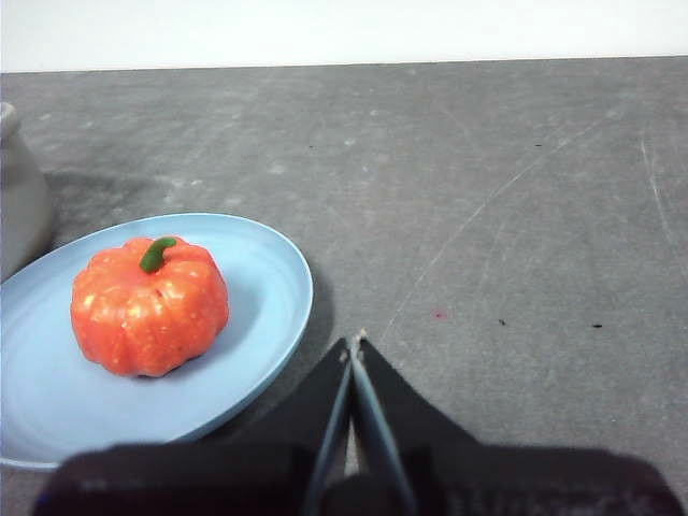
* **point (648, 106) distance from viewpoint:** 529 mm.
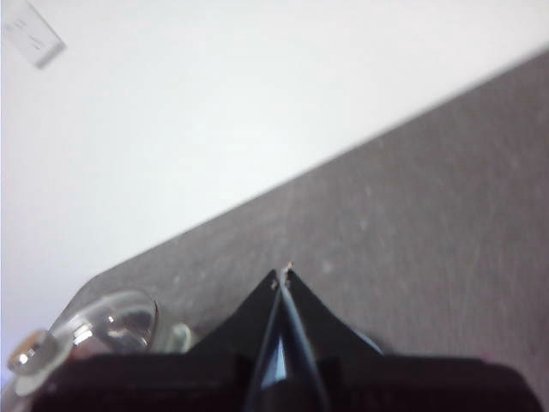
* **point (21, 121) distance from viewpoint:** 855 mm.
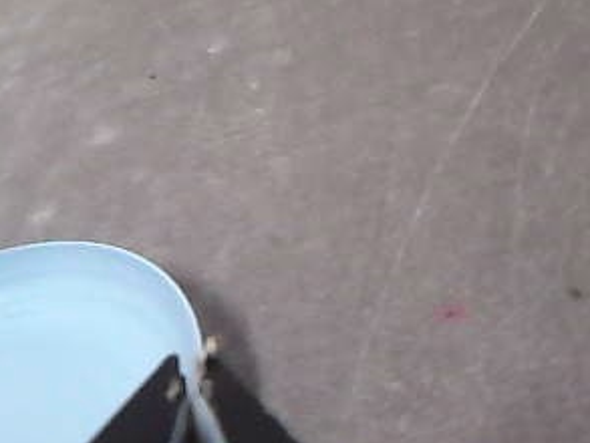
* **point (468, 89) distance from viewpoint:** 394 mm.
